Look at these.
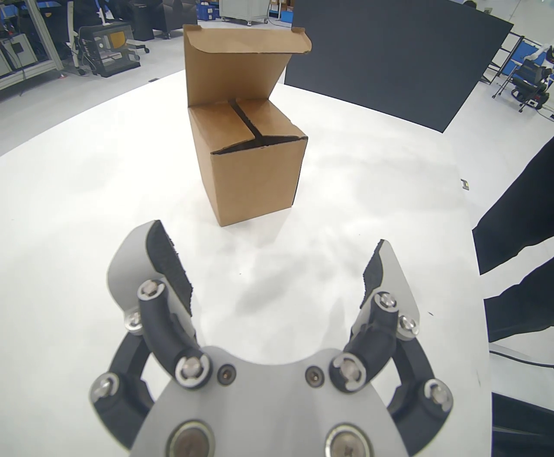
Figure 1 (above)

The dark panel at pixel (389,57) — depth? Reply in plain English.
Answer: Somewhere near 0.731 m.
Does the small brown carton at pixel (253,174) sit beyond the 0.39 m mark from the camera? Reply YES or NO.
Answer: NO.
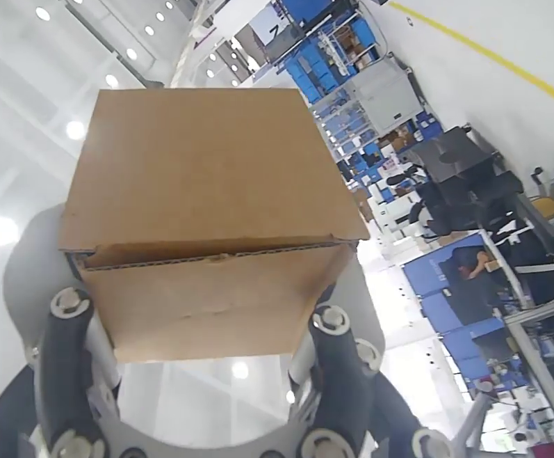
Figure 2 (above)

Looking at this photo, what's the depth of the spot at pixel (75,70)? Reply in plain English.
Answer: Somewhere near 5.670 m.
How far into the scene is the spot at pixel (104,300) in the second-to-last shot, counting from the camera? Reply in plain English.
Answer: Close to 0.156 m.
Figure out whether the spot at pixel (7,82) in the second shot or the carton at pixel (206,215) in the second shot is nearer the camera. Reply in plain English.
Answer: Should be the carton at pixel (206,215) in the second shot.
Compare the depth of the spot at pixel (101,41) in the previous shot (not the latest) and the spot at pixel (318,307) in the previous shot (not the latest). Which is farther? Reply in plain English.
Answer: The spot at pixel (101,41) in the previous shot (not the latest) is further away.
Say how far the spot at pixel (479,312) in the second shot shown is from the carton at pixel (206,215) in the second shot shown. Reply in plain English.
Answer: Roughly 3.647 m.
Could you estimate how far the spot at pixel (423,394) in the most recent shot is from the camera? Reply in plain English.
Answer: Roughly 6.200 m.
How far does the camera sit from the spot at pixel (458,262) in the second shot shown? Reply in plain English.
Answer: Close to 3.588 m.
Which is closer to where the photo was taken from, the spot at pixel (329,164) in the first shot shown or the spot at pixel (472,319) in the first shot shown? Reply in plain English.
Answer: The nearer one is the spot at pixel (472,319) in the first shot shown.
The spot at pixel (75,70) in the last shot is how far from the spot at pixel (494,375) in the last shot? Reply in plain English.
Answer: Close to 7.596 m.
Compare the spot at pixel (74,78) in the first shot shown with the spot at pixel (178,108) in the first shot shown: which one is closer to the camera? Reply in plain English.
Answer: Going with the spot at pixel (178,108) in the first shot shown.
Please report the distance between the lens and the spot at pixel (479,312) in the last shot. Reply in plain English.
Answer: 3.207 m, roughly.
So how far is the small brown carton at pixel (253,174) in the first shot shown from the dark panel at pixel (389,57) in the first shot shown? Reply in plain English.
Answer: The distance is about 0.950 m.
